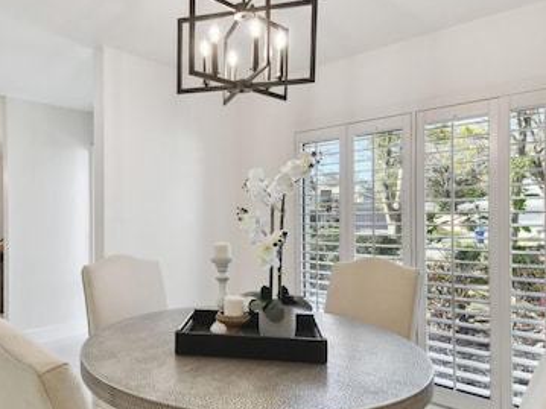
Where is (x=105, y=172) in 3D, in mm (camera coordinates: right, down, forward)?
(-1153, -220, 2758)

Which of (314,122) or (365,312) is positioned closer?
(365,312)

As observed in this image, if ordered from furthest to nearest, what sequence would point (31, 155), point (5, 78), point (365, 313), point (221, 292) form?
point (31, 155), point (5, 78), point (365, 313), point (221, 292)

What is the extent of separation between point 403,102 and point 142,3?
5.77 ft

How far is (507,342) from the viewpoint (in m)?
2.59

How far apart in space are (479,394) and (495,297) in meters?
0.57

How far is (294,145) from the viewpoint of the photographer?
3474mm

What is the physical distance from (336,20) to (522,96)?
3.55ft

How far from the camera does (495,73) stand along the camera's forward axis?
2712 millimetres

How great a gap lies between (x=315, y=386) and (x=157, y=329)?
72 cm

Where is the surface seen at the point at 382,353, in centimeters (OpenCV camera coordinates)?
(33, 48, 146)

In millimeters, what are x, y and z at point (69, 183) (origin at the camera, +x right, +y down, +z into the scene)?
(-2195, -230, 4250)

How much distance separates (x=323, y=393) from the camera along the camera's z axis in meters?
1.10

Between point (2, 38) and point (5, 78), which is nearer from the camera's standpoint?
point (2, 38)

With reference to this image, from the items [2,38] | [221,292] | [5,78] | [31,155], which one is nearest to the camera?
[221,292]

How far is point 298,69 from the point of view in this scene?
11.0 ft

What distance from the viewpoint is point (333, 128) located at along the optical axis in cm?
325

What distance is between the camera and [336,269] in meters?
2.34

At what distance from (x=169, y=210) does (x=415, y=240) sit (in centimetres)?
172

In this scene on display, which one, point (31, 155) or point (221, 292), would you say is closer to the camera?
point (221, 292)

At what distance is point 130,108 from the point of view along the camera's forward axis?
2.95 m

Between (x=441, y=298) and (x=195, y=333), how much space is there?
191 centimetres

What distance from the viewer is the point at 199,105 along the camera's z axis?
3.48 metres
